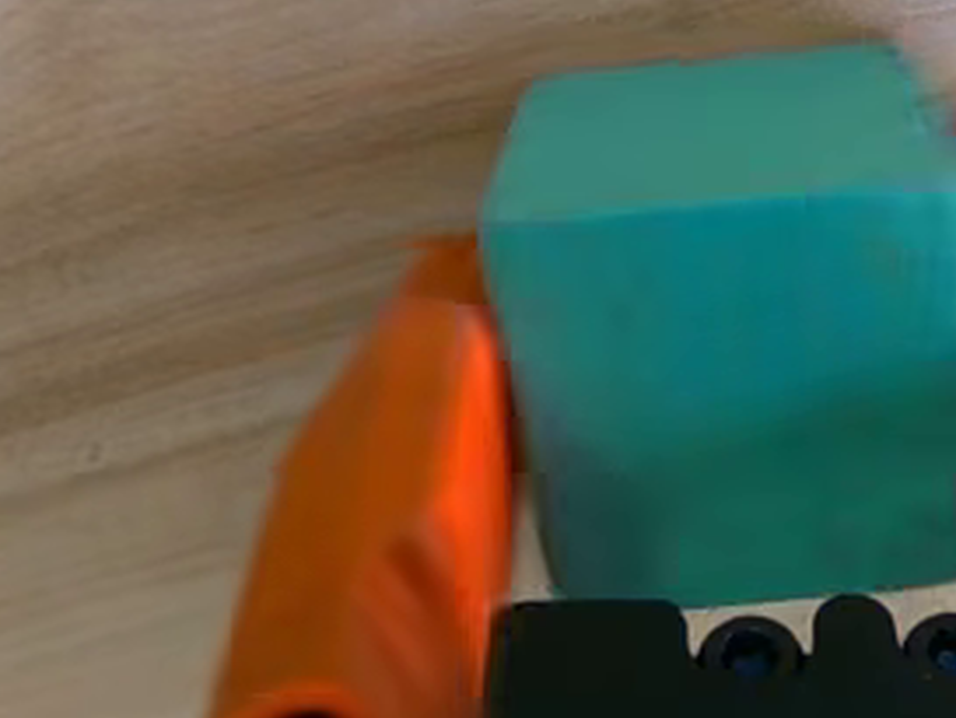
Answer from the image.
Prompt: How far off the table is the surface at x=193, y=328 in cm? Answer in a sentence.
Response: Measured up from the table, the surface at x=193, y=328 is at 0.0 cm.

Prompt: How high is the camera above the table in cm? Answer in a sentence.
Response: The camera is 14.3 cm above the table.

